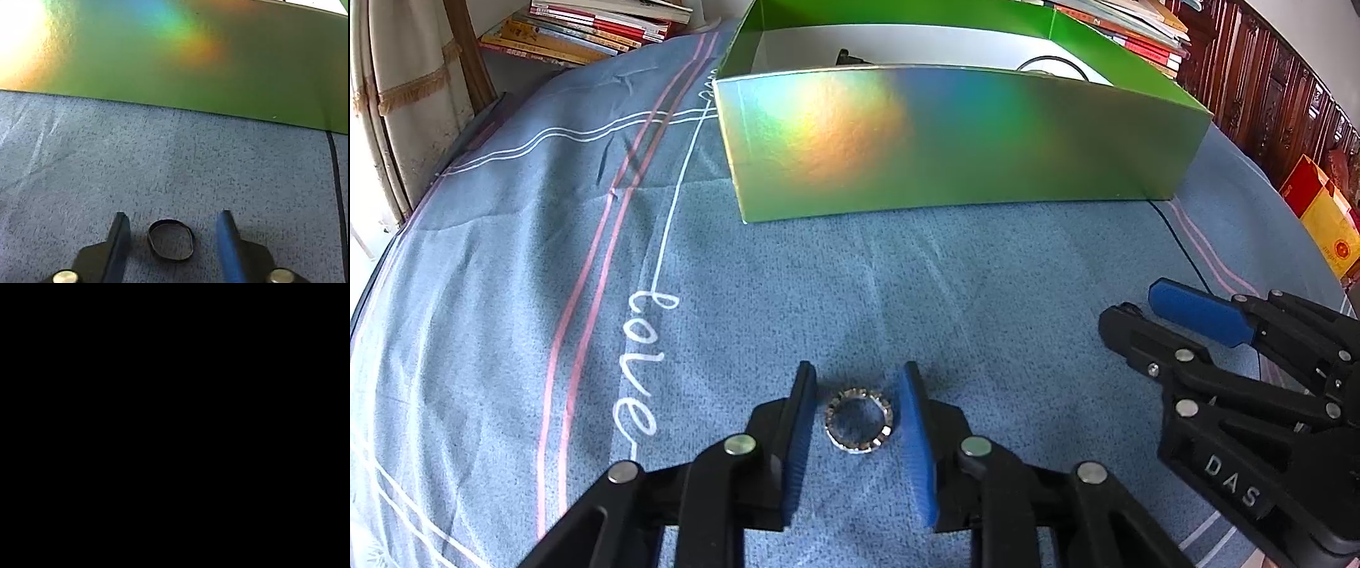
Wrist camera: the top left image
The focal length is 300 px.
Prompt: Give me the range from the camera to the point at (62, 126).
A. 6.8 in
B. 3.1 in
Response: A.

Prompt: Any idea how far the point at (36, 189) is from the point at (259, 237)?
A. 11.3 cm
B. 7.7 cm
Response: A.

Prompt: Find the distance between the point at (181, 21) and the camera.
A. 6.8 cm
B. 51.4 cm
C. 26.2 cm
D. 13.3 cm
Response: D.

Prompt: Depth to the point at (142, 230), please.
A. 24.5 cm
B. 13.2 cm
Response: B.

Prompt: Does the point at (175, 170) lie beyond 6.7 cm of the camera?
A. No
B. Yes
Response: B.

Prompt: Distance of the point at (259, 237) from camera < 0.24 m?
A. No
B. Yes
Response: B.

